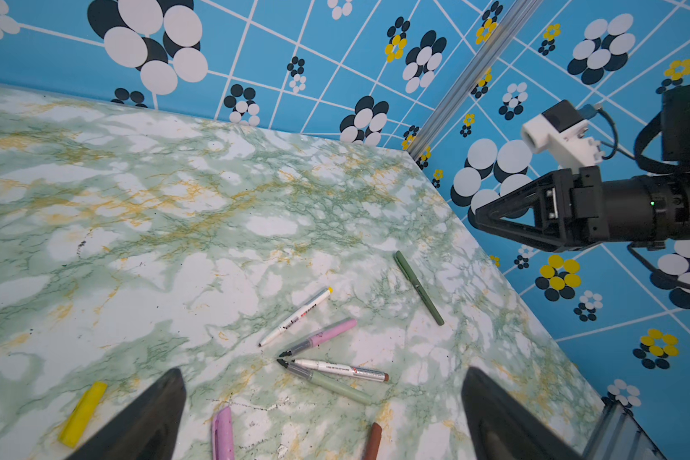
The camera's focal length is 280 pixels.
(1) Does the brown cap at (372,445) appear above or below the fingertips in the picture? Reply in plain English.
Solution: The brown cap at (372,445) appears below the fingertips in the picture.
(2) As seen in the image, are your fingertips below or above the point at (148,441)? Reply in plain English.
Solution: The fingertips appear above the point at (148,441) in the image.
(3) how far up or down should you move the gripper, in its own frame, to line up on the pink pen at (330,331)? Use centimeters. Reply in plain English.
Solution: In the gripper's frame, the vertical correction needed to align with the pink pen at (330,331) is 19.3 cm down.
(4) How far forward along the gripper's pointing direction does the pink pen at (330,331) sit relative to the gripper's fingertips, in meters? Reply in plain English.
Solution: Along where the gripper points, the separation between its tips and the pink pen at (330,331) is 0.203 m.
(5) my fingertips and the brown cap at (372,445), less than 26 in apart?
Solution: Yes
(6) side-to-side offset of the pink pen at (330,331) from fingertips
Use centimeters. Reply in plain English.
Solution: With respect to the gripper tips, the lateral displacement of the pink pen at (330,331) is 1.8 cm right.
